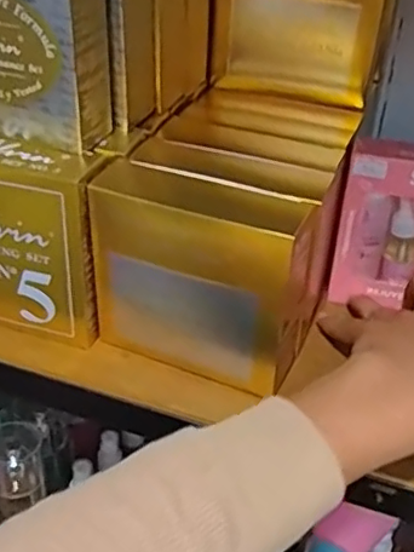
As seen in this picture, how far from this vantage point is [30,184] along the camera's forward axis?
1.268 ft

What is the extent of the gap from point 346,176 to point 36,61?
0.210 metres

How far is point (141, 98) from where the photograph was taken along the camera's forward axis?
44.0cm

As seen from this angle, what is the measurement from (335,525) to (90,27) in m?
0.391

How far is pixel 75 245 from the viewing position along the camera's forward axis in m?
0.402

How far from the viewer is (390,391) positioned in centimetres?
32.0

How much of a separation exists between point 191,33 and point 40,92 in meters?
0.139

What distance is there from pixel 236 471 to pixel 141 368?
5.84 inches

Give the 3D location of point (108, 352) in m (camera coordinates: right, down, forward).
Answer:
(-0.065, 0.050, 0.446)

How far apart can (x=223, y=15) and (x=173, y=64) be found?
0.080 m

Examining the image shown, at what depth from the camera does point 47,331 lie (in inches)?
17.48

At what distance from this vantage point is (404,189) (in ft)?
1.482

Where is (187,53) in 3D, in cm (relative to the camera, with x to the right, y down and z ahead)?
(-1.4, -15.5, 47.8)

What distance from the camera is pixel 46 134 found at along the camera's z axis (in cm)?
40.5

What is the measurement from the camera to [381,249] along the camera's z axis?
0.493 m

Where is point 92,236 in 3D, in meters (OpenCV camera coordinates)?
(-0.067, -0.023, 0.402)

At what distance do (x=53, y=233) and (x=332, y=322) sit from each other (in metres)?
0.193

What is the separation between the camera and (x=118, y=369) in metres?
0.434
